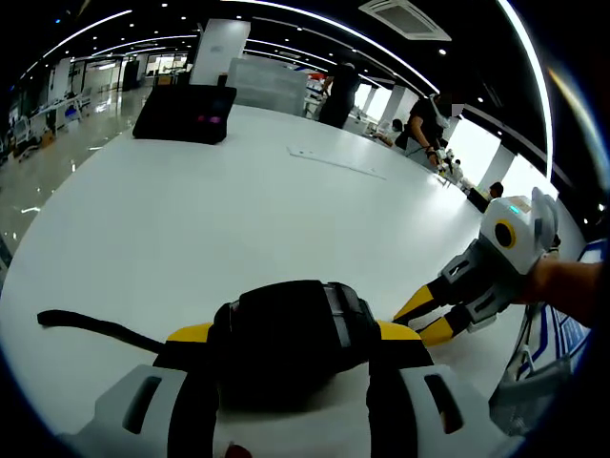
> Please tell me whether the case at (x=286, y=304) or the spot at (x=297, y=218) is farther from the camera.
the spot at (x=297, y=218)
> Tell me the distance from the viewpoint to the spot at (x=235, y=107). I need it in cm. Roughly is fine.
approx. 76 centimetres
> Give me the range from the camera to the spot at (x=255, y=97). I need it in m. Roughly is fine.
approx. 0.84 metres
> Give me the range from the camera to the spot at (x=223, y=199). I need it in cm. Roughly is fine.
approx. 25 centimetres
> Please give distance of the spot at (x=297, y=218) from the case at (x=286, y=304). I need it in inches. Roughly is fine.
approx. 8 inches
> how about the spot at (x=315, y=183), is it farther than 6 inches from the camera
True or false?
true
